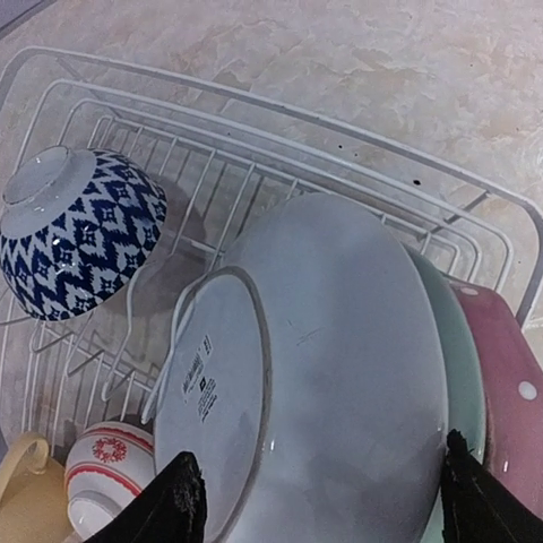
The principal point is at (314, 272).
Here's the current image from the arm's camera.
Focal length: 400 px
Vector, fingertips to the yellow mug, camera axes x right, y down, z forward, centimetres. (-22.3, 12.7, 11.3)
